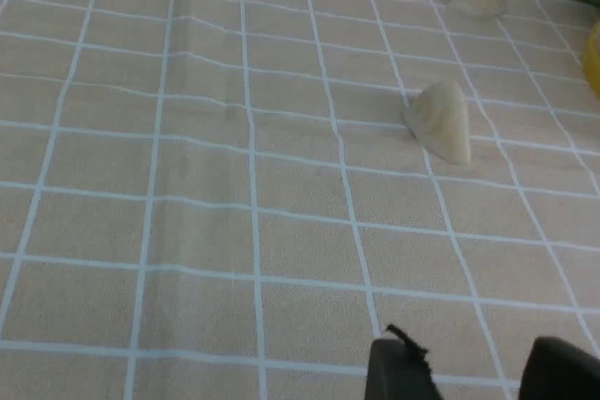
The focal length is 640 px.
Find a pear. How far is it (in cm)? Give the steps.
Pixel: (436, 115)
Opposite edges: (407, 126), (468, 122)
Size in the image = √((468 − 407)² + (126 − 122)²) = 61 px
Real size ≈ 3.6 cm
Distance = focal length × real size / size in the image = 640 × 3.6 / 61 = 37.8 cm
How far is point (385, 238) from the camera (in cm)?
29.6
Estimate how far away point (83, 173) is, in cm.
29.4
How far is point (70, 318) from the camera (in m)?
0.24
